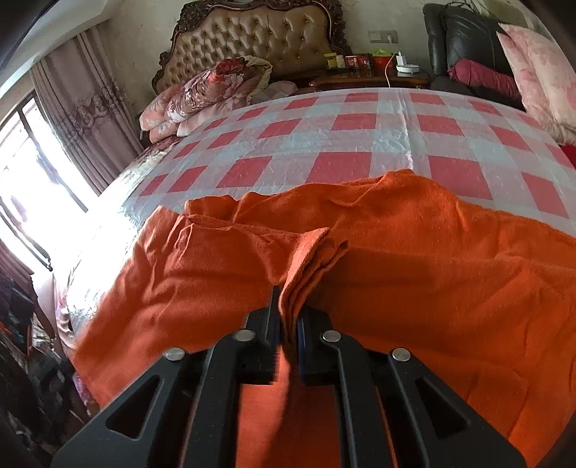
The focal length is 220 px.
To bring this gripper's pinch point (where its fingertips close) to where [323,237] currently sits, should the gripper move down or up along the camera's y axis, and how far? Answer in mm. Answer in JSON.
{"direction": "up", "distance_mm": 38}

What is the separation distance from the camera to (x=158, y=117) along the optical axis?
4.267ft

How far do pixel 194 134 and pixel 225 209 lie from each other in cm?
40.3

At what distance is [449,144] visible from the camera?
170 millimetres

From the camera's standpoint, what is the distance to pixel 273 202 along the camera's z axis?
0.165 m

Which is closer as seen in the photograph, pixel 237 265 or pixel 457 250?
pixel 457 250

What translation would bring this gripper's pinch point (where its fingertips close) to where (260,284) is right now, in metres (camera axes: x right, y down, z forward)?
(-0.018, -0.010, 0.000)

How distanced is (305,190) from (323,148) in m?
0.088

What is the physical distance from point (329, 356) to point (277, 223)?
4.12 inches

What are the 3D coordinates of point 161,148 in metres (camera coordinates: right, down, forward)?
(-0.972, -0.697, 1.385)

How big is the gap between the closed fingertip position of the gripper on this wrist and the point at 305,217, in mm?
58

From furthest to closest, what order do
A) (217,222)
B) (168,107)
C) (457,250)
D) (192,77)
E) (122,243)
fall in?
1. (192,77)
2. (168,107)
3. (122,243)
4. (217,222)
5. (457,250)

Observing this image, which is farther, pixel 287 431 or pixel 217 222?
pixel 217 222

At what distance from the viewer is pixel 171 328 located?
0.124 meters

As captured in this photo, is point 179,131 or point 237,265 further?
point 179,131

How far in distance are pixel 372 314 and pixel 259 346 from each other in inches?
2.21

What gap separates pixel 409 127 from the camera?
208 mm

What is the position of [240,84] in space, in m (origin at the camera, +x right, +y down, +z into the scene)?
(-0.268, -0.857, 0.985)

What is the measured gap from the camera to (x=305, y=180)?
7.69 inches

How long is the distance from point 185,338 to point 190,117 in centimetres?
140.5

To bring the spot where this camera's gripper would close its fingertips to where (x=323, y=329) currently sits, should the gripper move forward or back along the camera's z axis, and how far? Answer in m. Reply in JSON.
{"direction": "back", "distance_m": 0.049}

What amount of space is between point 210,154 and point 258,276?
0.881ft

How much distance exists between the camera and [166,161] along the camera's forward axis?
408 mm

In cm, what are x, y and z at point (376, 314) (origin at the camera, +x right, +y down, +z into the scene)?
(4.1, 3.6, 9.7)

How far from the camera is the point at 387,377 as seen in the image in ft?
0.195

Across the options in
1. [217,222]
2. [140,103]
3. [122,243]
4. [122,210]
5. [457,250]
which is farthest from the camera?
[140,103]

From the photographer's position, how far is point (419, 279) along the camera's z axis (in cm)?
9.7
